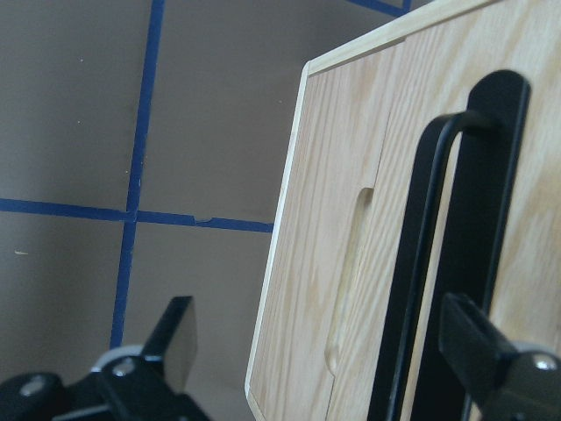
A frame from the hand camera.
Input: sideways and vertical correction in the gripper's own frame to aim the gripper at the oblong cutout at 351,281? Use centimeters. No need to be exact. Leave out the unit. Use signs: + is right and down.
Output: (3, 3)
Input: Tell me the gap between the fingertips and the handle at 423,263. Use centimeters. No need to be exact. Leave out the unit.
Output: 4
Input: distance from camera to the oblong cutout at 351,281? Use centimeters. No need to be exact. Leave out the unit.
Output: 26
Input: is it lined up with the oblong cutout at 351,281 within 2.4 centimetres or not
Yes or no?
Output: no
